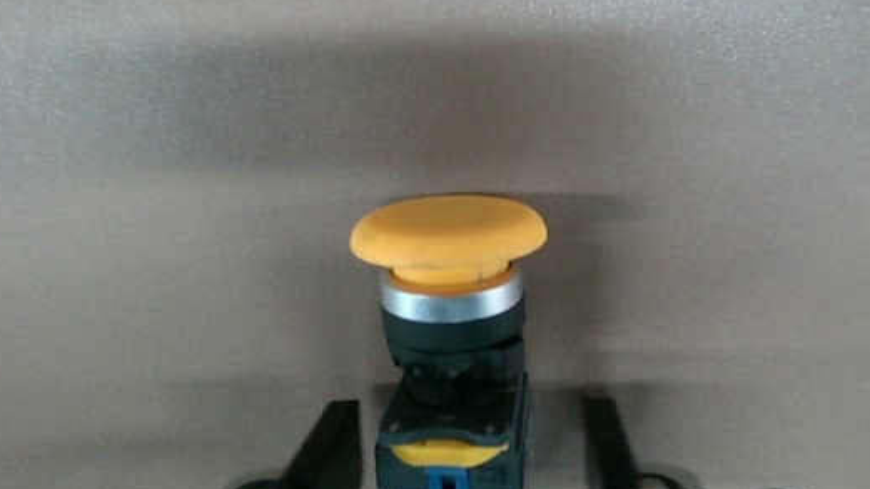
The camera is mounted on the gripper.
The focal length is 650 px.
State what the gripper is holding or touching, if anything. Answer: Nothing
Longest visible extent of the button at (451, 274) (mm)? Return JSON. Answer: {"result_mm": 40}
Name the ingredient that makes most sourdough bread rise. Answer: A sourdough starter
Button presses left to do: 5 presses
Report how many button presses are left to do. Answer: There are 5 presses left to do.
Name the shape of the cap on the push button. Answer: Rounded, flattened mushroom shape
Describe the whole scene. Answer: A push button with a yellow-orange cap, a silver ring and a black body is on a plain greyish surface. Two black gripper fingers reach in from the bottom edge, one on either side of it. Soft shadows fall across the surface.
